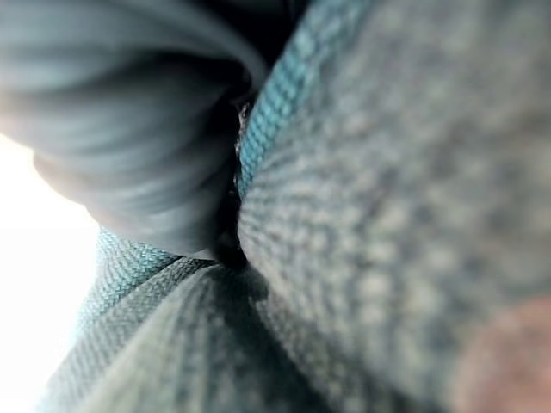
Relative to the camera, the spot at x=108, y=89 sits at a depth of 3.9 cm.
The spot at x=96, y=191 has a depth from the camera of 7.2 cm.
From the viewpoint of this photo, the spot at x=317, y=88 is 4.3 cm away.
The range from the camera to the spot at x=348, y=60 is 3.9 cm.
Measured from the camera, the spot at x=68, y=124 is 4.4 cm away.
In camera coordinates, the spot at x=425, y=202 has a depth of 3.0 cm.
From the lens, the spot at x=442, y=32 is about 2.9 cm away.
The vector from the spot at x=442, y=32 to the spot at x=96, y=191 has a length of 8.2 cm.
